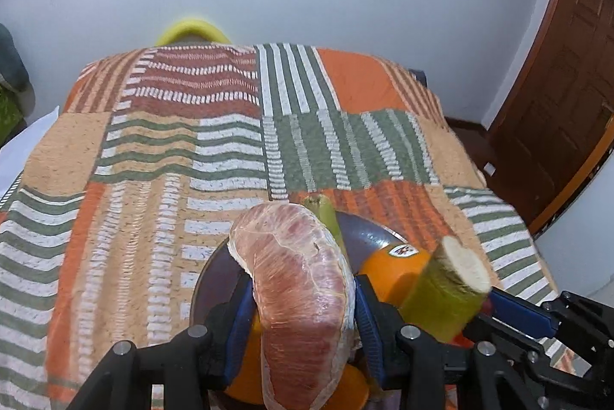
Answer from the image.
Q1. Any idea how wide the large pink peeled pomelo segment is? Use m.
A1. 0.041 meters

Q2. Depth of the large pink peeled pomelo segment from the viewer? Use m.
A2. 0.103 meters

